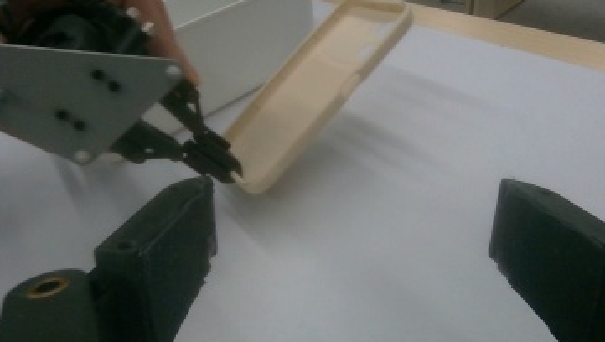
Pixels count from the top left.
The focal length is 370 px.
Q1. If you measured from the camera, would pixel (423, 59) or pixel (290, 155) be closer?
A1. pixel (290, 155)

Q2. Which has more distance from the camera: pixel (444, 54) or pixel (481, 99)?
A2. pixel (444, 54)

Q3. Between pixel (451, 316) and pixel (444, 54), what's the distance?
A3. 29.2 centimeters

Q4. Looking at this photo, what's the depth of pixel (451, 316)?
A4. 19.6 centimeters

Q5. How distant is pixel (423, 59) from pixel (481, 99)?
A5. 9.3 centimeters

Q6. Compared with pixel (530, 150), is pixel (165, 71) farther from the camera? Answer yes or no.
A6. no

